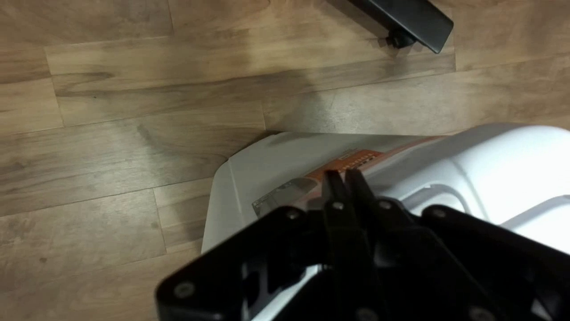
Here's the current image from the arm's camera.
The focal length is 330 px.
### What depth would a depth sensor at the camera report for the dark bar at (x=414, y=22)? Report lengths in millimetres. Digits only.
730

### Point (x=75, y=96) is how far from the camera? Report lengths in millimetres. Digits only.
674

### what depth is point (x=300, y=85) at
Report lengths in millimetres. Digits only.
782

